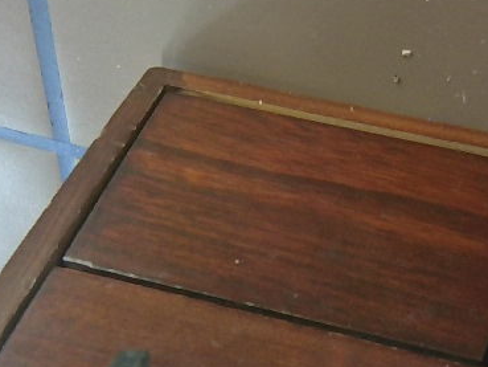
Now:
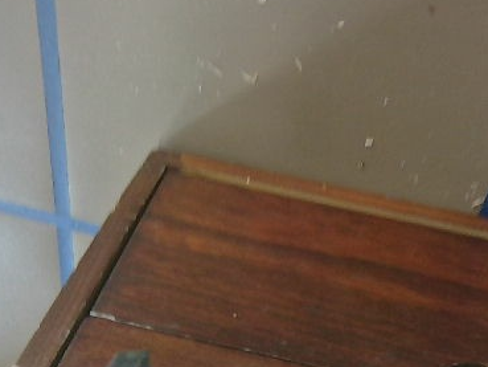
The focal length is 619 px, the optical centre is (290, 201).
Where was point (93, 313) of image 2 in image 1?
[66, 258]
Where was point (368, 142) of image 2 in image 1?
[405, 52]
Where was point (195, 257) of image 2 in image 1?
[193, 191]
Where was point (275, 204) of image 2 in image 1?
[293, 129]
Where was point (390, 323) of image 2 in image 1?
[427, 274]
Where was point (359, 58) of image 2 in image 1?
out of view
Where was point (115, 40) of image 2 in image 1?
out of view
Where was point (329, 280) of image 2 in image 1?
[355, 220]
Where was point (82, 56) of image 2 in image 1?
out of view
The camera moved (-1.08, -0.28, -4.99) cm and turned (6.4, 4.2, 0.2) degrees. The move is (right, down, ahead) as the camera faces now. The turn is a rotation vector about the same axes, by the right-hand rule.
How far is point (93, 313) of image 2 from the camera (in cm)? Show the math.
In image 1: (66, 258)
Lens distortion: small
Without the rotation = (66, 258) rotated by (-6.4, -4.2, -0.2) degrees = (9, 333)
Disparity in x = 9 - 93 = -84 px
Pixels from centre = 9 - 290 = -281 px
Depth = (focal length * move right - pixels from centre * move ahead) / disparity = (619 * (-1.08) - (-281) * (-4.99)) / (-84) = (-668.52 - 1402.19) / (-84) = -2070.71 / (-84) = 24.7 cm
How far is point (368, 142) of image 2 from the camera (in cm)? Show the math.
In image 1: (405, 52)
Lens distortion: small
Without the rotation = (405, 52) rotated by (-6.4, -4.2, -0.2) degrees = (356, 124)
Disparity in y = 124 - 142 = -18 px
Pixels from centre = 124 - 201 = -77 px
Depth = (focal length * move down - pixels from centre * move ahead) / disparity = (619 * (-0.28) - (-77) * (-4.99)) / (-18) = (-173.32 - 384.23) / (-18) = -557.55 / (-18) = 31.0 cm
